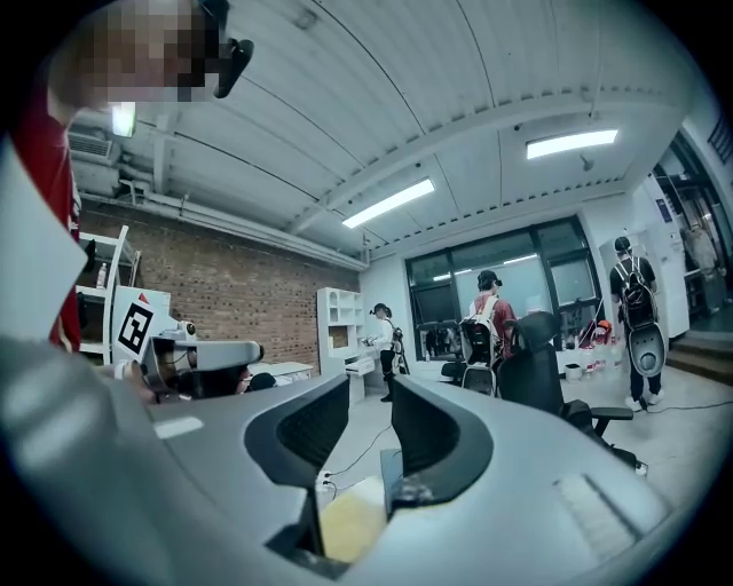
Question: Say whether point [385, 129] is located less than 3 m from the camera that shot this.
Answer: yep

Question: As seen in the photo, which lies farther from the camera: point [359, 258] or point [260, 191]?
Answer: point [359, 258]

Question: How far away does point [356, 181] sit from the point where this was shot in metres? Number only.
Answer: 1.73

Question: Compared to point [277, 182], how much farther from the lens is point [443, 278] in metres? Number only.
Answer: 1.57

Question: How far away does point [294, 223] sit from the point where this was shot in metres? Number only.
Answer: 2.43

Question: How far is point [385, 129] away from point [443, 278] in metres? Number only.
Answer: 2.72

